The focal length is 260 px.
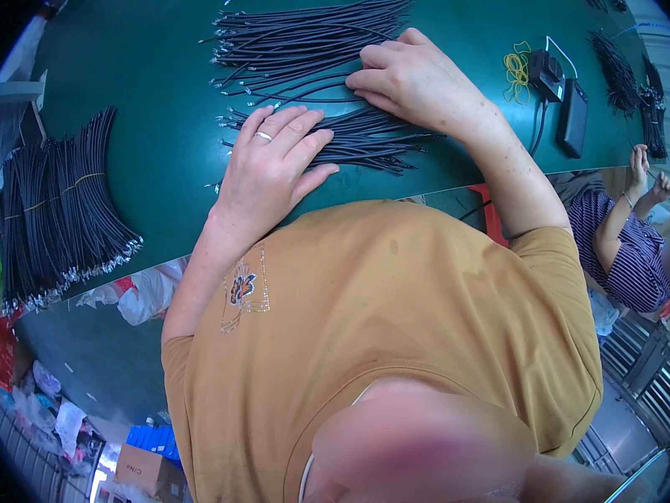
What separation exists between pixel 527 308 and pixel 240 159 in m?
0.29

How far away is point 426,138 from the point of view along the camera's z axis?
295 mm

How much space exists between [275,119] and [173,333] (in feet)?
0.96

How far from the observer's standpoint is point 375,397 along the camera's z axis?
14.0 cm

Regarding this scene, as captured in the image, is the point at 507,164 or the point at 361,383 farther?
the point at 507,164

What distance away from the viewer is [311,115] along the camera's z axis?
0.802 feet

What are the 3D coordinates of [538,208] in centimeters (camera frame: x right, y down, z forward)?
(24.2, -5.3, 23.3)

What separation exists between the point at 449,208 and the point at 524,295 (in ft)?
3.54

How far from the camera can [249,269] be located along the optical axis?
226mm

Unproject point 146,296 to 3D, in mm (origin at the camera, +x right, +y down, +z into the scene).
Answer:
(-505, 116, 542)

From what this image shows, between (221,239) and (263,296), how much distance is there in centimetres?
9.4

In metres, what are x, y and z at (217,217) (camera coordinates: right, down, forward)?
(-0.126, -0.036, 0.254)

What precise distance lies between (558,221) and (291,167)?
12.84 inches

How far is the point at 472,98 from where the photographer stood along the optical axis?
188 millimetres

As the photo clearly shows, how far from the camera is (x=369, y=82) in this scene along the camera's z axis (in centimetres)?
20.9

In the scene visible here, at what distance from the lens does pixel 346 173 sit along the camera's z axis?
0.982ft

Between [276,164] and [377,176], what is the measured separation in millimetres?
132

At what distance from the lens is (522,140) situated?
29.9 cm

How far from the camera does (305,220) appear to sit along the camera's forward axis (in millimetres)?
272
